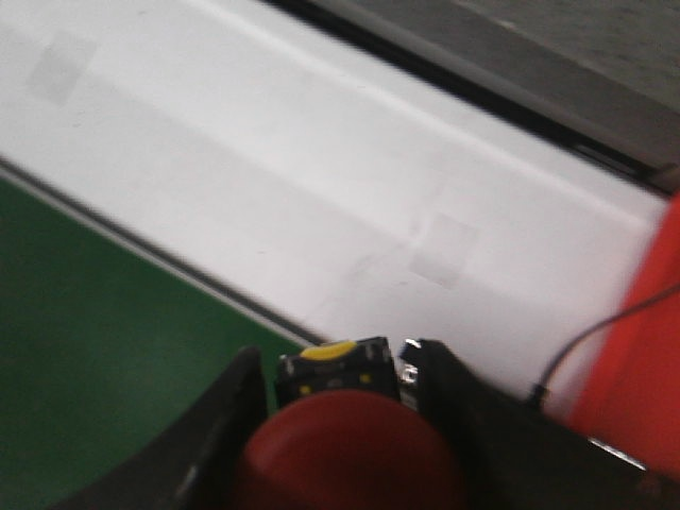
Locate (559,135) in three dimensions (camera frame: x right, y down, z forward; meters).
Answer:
(0.138, -0.066, 0.326)

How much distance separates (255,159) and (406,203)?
0.10m

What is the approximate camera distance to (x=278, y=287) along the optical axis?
31.8 centimetres

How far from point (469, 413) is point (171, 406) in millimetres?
190

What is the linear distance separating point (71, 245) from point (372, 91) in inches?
7.79

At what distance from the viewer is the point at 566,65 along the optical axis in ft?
0.77

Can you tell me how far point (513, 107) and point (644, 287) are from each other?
12.9 centimetres

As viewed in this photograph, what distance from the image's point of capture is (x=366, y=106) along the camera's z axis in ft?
1.10

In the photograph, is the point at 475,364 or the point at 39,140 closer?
the point at 475,364

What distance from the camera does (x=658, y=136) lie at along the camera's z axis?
0.822 feet

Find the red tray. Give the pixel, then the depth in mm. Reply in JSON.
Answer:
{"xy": [643, 351], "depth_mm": 300}

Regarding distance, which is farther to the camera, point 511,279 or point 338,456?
point 511,279

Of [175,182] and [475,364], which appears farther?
[175,182]

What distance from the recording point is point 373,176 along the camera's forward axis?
0.33 m

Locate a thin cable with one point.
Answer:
[592,328]

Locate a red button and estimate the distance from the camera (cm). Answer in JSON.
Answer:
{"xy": [351, 453], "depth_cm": 8.0}

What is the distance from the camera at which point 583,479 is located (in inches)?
2.54

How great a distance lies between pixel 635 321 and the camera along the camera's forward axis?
27.5 cm

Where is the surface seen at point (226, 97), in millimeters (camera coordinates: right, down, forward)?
(-71, -94, 339)

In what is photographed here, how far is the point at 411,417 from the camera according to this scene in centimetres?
8.5
